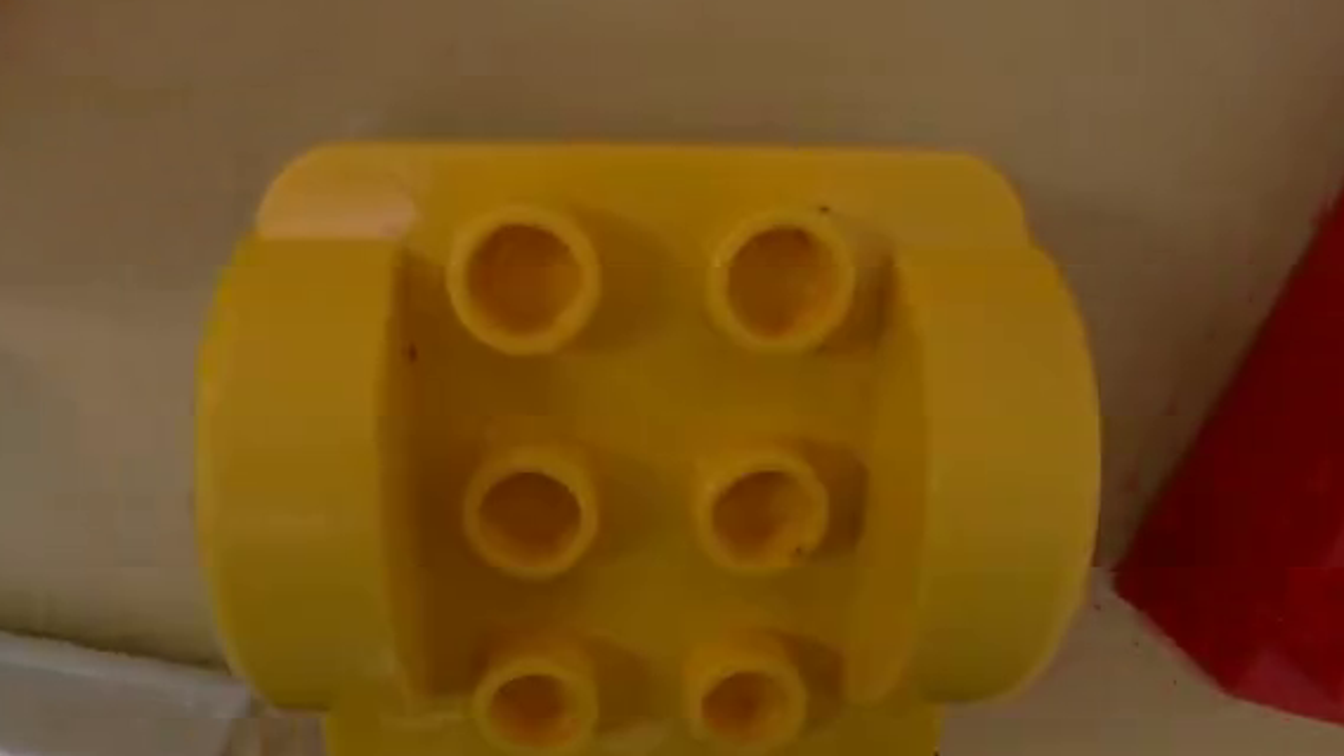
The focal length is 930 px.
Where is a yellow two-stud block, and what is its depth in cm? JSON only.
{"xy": [638, 473], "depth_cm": 6.4}
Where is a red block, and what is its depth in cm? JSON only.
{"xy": [1248, 556], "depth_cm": 8.0}
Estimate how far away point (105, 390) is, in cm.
8.5
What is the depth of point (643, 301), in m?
0.061
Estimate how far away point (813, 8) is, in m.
0.075
